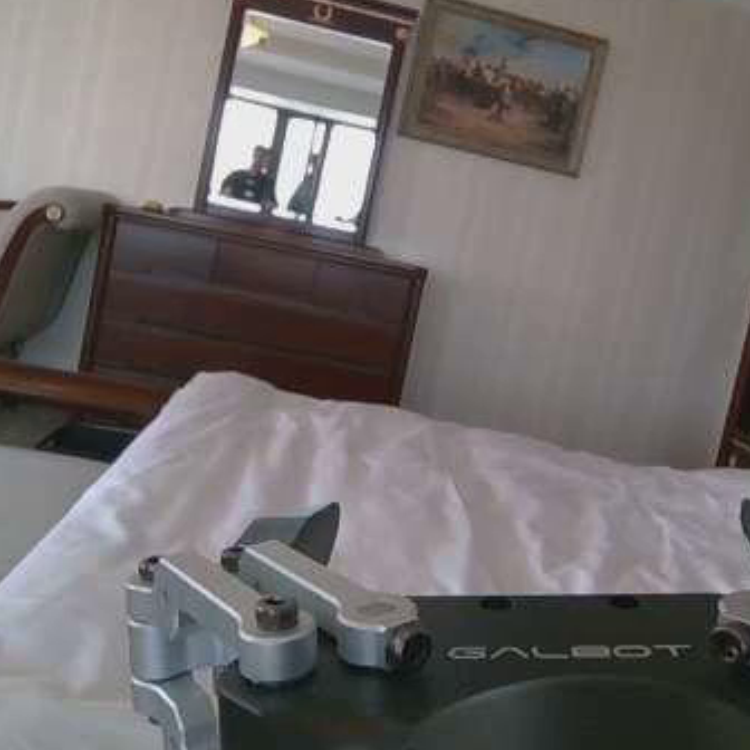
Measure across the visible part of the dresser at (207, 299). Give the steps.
Physical span: about 112.6 cm
Edge pixels: (95, 287), (413, 322)
Span in the image = sqrt((413 - 95)^2 + (322 - 287)^2) = 320 px
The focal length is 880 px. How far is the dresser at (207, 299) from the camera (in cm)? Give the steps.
Distance = focal length * physical span / span in the image = 880 * 112.6 / 320 = 309.6 cm
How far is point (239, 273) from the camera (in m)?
3.17
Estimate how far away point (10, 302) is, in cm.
285.1
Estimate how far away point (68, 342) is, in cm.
340.3
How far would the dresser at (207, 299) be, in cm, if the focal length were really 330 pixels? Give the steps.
Distance = focal length * physical span / span in the image = 330 * 112.6 / 320 = 116.1 cm
